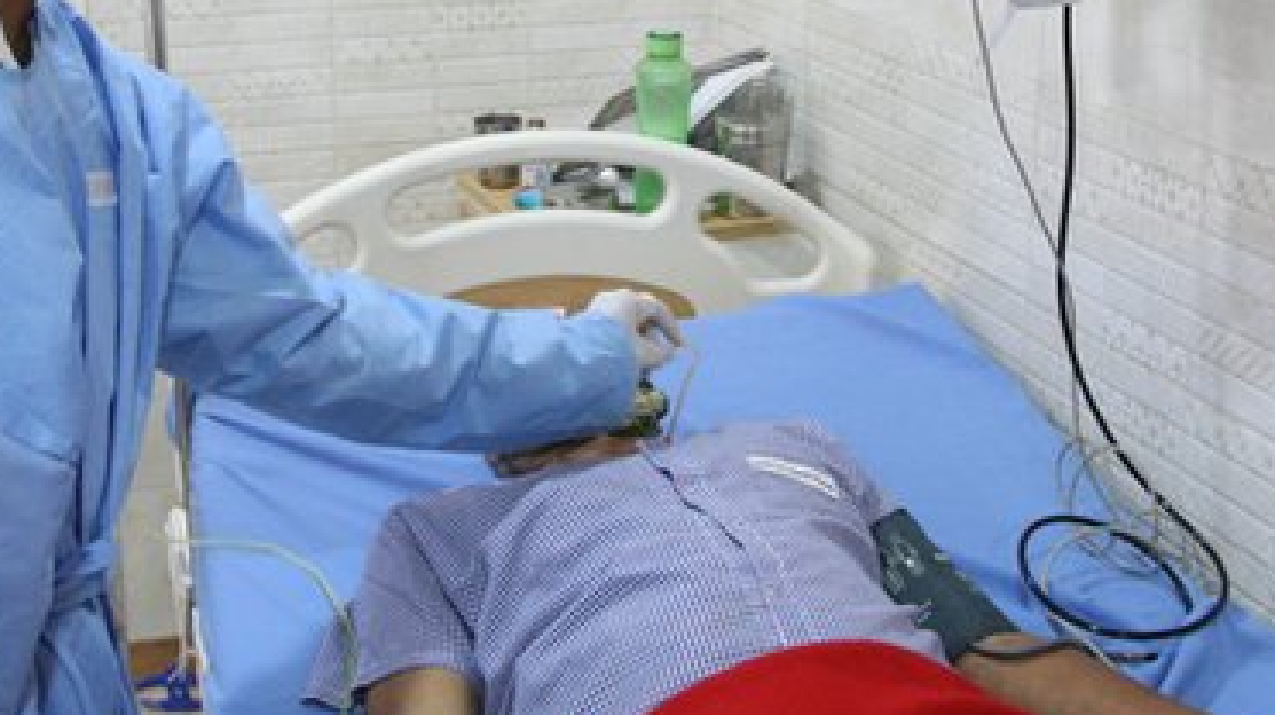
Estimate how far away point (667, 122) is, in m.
2.723
